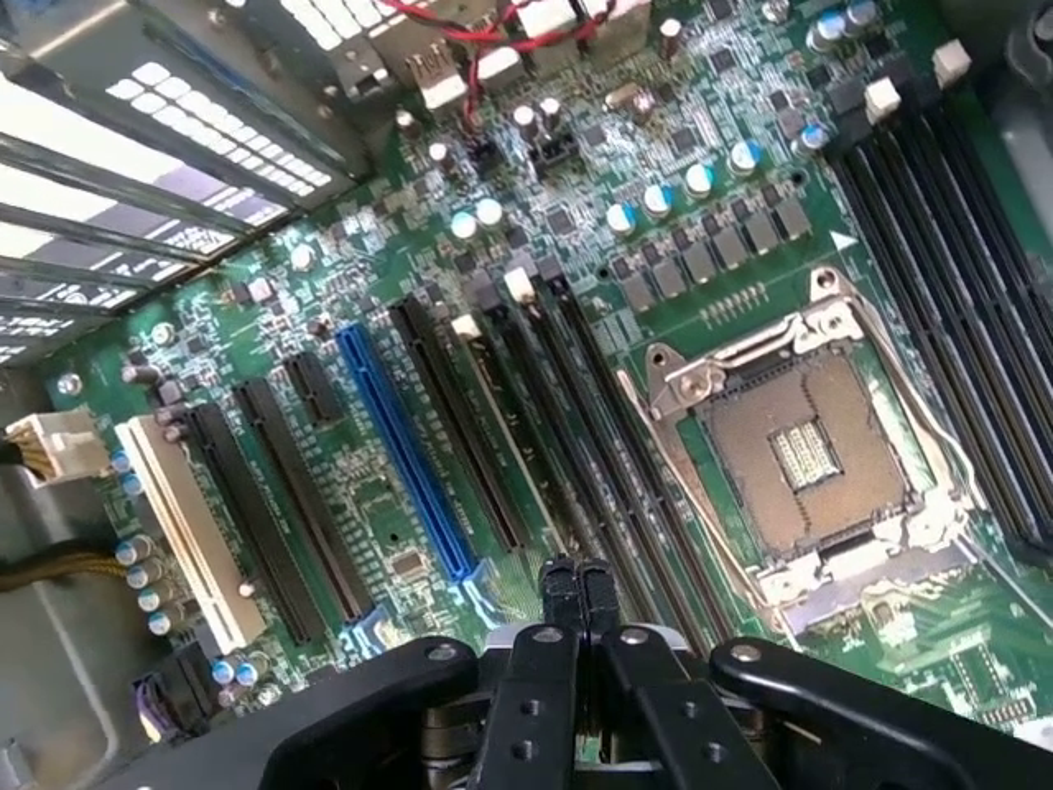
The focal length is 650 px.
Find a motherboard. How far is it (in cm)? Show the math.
Location: (642, 321)
Endpoints: (41, 370), (1039, 370)
Apparent size = 1039 - 41 = 998 px
Physical size ≈ 33.2 cm
Distance = focal length · physical size / apparent size = 650 · 33.2 / 998 = 21.6 cm
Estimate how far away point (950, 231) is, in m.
0.191
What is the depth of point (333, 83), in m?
0.191
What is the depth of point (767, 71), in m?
0.199
